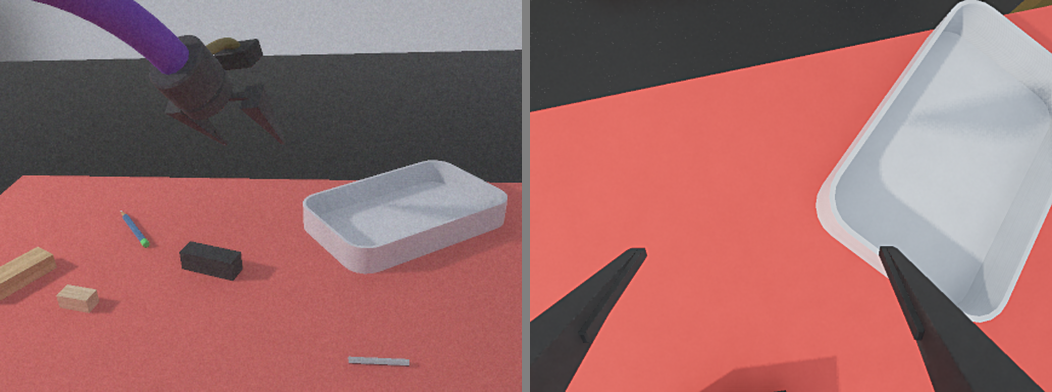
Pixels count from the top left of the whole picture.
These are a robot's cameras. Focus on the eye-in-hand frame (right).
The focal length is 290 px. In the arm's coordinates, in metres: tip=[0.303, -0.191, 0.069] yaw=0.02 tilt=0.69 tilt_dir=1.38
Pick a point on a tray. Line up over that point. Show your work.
Tray: at (954, 161)
Going straight down, the gripper lands at: (750, 251)
Offset right in the image ≈ 0.196 m
Offset up in the image ≈ 0.083 m
Image right, in the arm's axes = (cos(yaw), sin(yaw)) = (cos(0.02), sin(0.02)) = (1.000, 0.020)
Image up, in the arm's axes = (-sin(yaw), cos(yaw)) = (-0.020, 1.000)
Move = offset right · image right + offset up · image up = 0.196 · (1.000, 0.020) + 0.083 · (-0.020, 1.000) = (0.194, 0.087) m
Target = tip + move = (0.303, -0.191) + (0.194, 0.087) = (0.497, -0.104) m
Length of the move = √(0.194² + 0.087²) = 0.213 m
Already lined up (within 0.02 m)? 0.213 ≥ 0.02, so no
